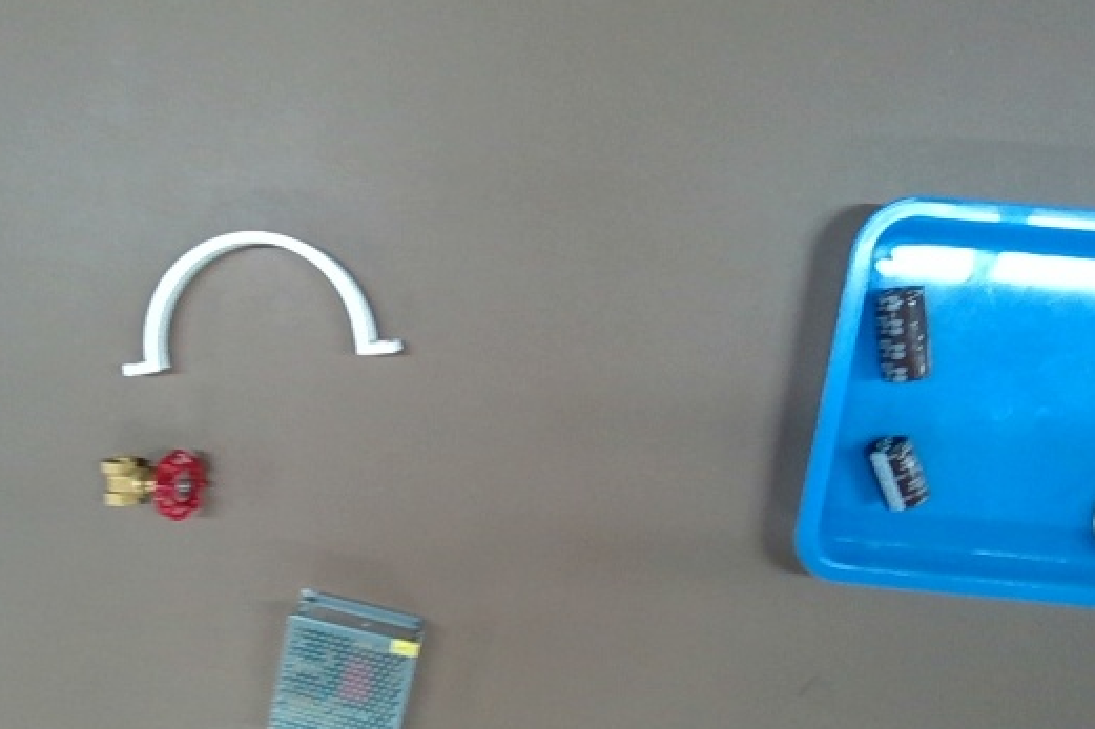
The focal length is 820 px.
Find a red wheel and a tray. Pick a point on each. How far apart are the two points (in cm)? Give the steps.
Red wheel: at (181, 473), depth ≈ 59.6 cm
Tray: at (999, 421), depth ≈ 57.5 cm
Gap across the image ≈ 58.9 cm
Depth gap = 59.6 − 57.5 = 2.1 cm
Straight-line distance = √(gap across the image² + depth gap²) = √(58.9² + 2.1²) = 58.9 cm
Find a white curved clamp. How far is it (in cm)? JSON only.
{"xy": [190, 263], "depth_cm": 57.0}
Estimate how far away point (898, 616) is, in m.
0.615
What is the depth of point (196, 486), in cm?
61.3
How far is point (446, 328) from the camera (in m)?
0.586
